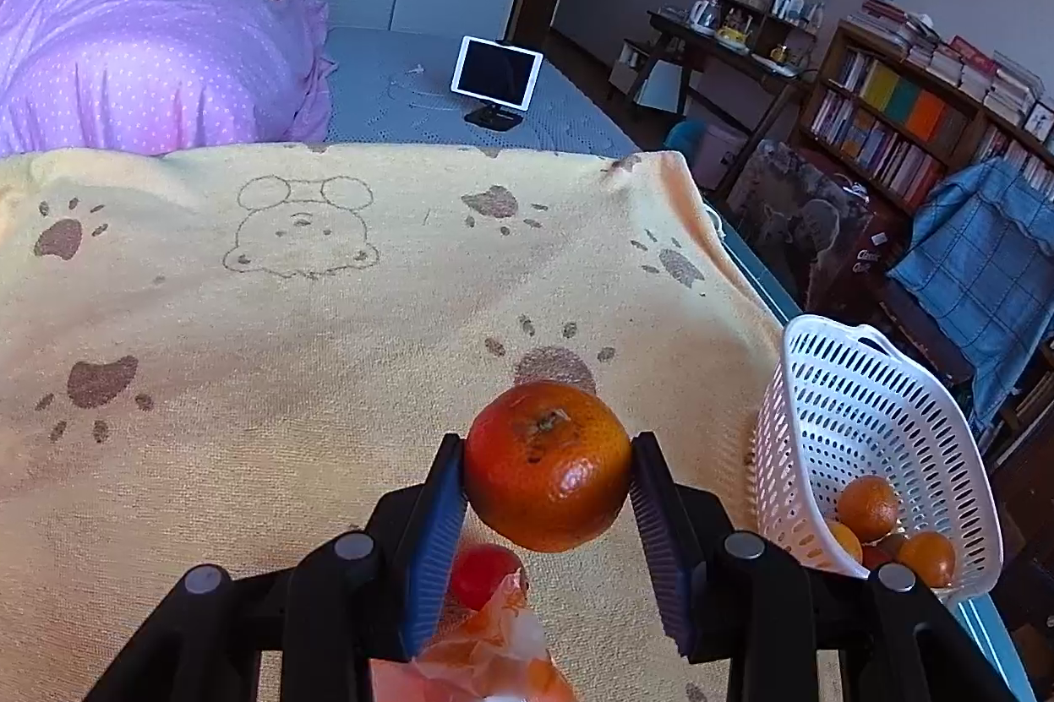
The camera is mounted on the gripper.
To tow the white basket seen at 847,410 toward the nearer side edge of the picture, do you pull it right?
yes
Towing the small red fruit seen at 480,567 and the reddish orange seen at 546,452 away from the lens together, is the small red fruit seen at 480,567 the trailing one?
no
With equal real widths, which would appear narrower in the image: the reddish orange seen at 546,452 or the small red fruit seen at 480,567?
the small red fruit
